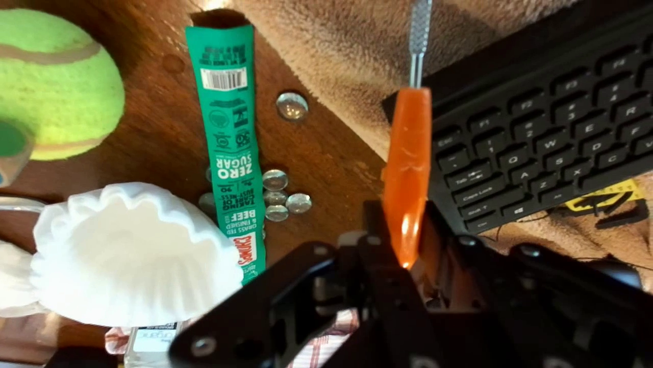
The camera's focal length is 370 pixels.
distance from the keyboard at (531, 137) to the orange-handled utensil at (412, 128) is roughly 7.9 cm
The depth of the orange-handled utensil at (412, 128) is 14.9 cm.
Comparing the keyboard at (531, 137) and point (94, 287), the more distant object is point (94, 287).
Along the camera's viewing axis, point (277, 318) is 9.6 cm out.
The distance from the camera to point (462, 193) is 21.4 cm.
In the real scene, point (316, 116) and point (94, 287) are separated by 21.6 cm, point to point.
